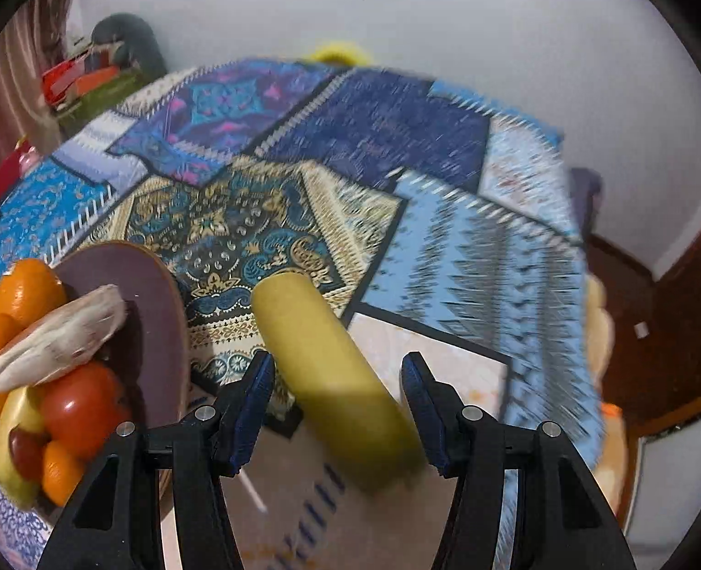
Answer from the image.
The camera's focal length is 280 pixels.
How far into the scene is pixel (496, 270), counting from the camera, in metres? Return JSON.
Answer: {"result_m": 0.187}
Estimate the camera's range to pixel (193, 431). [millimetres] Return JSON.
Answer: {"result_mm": 63}
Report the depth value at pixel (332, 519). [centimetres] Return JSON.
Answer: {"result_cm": 9.0}
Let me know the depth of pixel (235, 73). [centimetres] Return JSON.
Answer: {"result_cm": 30.6}
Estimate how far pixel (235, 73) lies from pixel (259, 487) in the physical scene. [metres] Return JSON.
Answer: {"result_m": 0.471}
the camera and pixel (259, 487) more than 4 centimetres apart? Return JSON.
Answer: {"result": true}
